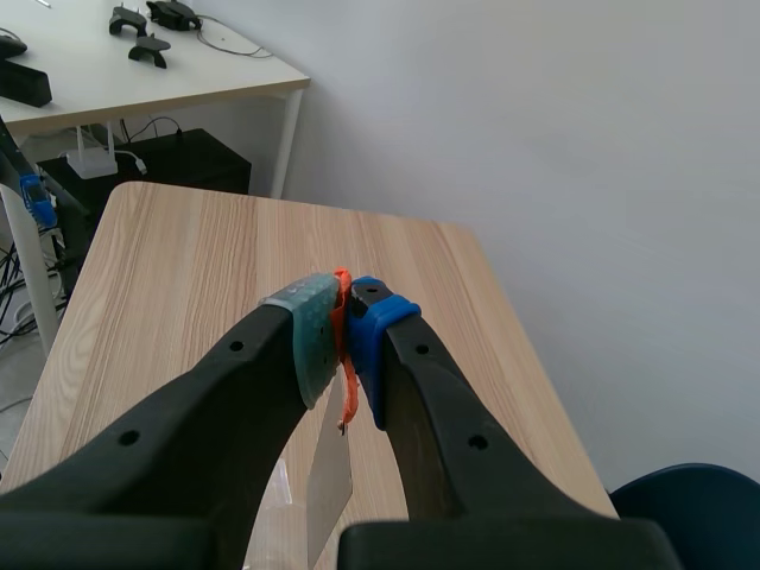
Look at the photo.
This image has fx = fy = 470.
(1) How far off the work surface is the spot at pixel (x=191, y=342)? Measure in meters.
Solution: 0.000 m.
